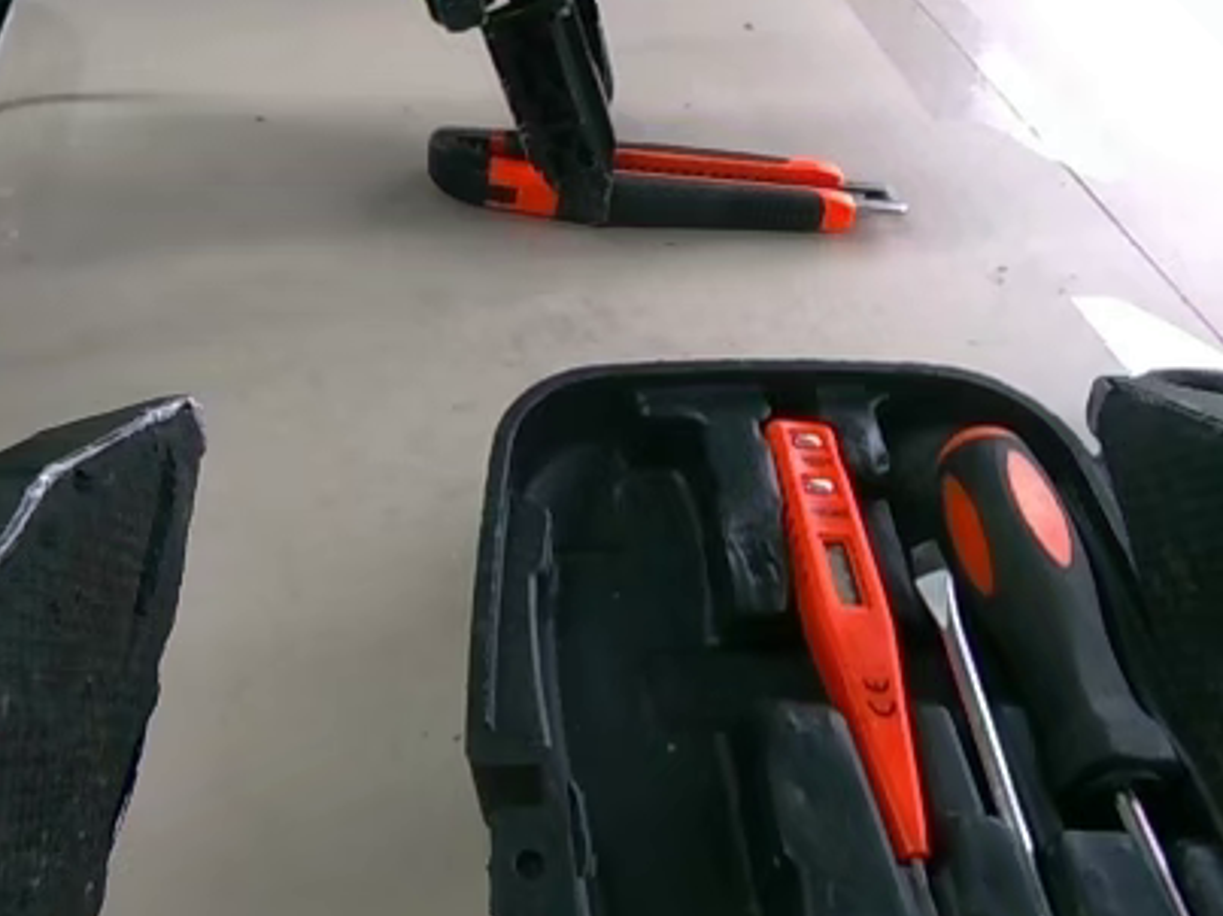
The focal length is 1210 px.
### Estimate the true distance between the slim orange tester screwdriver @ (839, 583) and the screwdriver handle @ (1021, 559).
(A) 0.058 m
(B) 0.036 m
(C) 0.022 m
(B) 0.036 m

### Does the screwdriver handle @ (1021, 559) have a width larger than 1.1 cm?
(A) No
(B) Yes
(B) Yes

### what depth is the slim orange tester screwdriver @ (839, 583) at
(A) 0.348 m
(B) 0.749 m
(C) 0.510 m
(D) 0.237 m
(D) 0.237 m

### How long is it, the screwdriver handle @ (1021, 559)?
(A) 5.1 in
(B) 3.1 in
(B) 3.1 in

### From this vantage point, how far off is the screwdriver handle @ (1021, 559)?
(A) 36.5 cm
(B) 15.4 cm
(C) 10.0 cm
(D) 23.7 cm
(D) 23.7 cm

